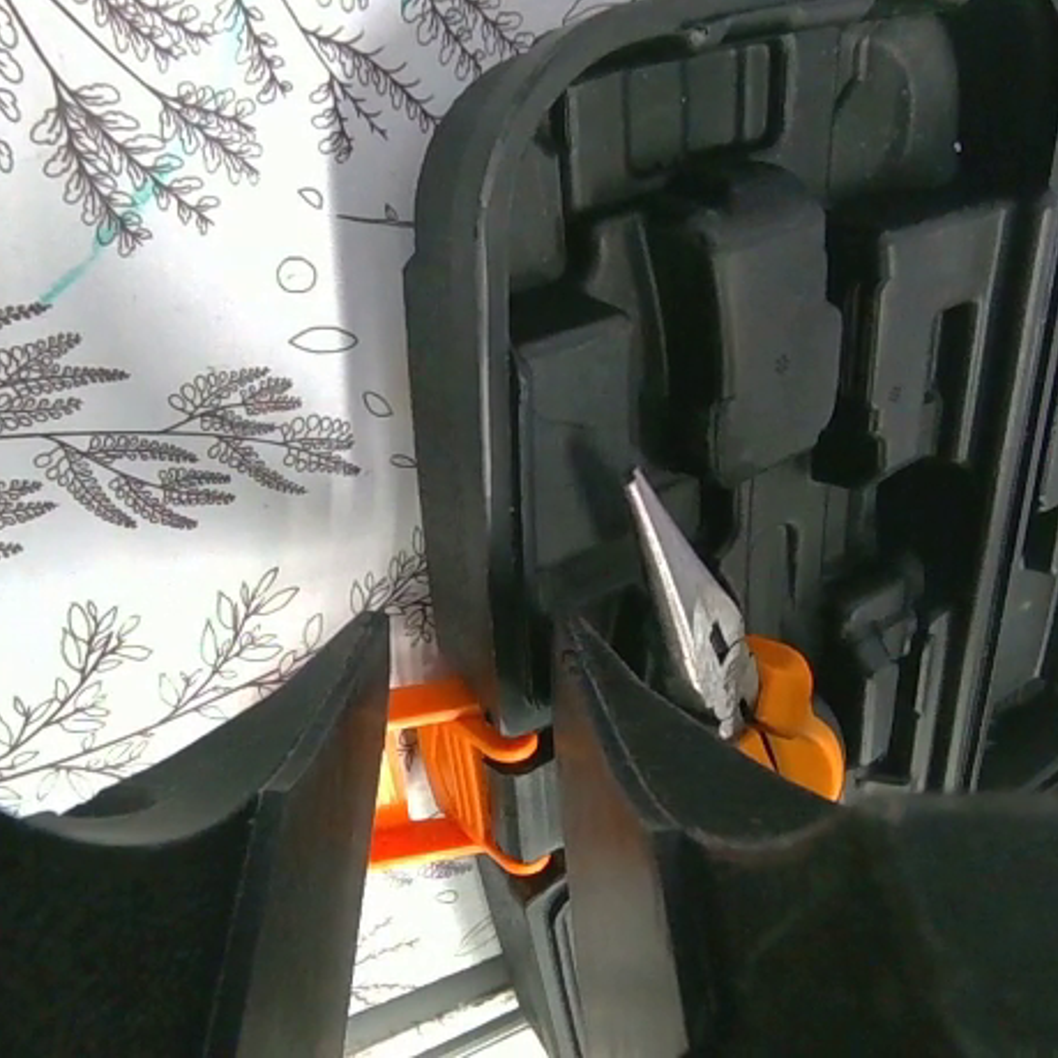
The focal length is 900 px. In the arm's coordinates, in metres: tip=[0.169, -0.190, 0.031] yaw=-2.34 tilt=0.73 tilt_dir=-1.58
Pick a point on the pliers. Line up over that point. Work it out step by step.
Pliers: pixel (741, 678)
Where the gripper would land: (464, 628)
Error right in the picture: about 0.053 m
Error up in the picture: about -0.021 m
Picture right, in the arm's axes = (cos(yaw), sin(yaw)) = (cos(-2.34), sin(-2.34)) = (-0.696, -0.718)
Picture up, in the arm's axes = (-sin(yaw), cos(yaw)) = (0.718, -0.696)
Move = error right * picture right + error up * picture up = 0.053 * (-0.696, -0.718) + (-0.021) * (0.718, -0.696) = (-0.052, -0.023) m
Target = tip + move = (0.169, -0.190) + (-0.052, -0.023) = (0.117, -0.213) m
Distance to move = sqrt((-0.052)^2 + (-0.023)^2) = 0.057 m
Lined up to begin with (within 0.02 m)? 0.057 >= 0.02, so no
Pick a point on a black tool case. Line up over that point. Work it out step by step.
Black tool case: pixel (992, 146)
Where the gripper would land: (464, 628)
Error right in the picture: about 0.131 m
Error up in the picture: about 0.074 m
Picture right, in the arm's axes = (cos(yaw), sin(yaw)) = (cos(-2.34), sin(-2.34)) = (-0.696, -0.718)
Picture up, in the arm's axes = (-sin(yaw), cos(yaw)) = (0.718, -0.696)
Move = error right * picture right + error up * picture up = 0.131 * (-0.696, -0.718) + 0.074 * (0.718, -0.696) = (-0.038, -0.146) m
Target = tip + move = (0.169, -0.190) + (-0.038, -0.146) = (0.131, -0.336) m
Distance to move = sqrt((-0.038)^2 + (-0.146)^2) = 0.151 m
Lined up to begin with (within 0.02 m)? 0.151 >= 0.02, so no
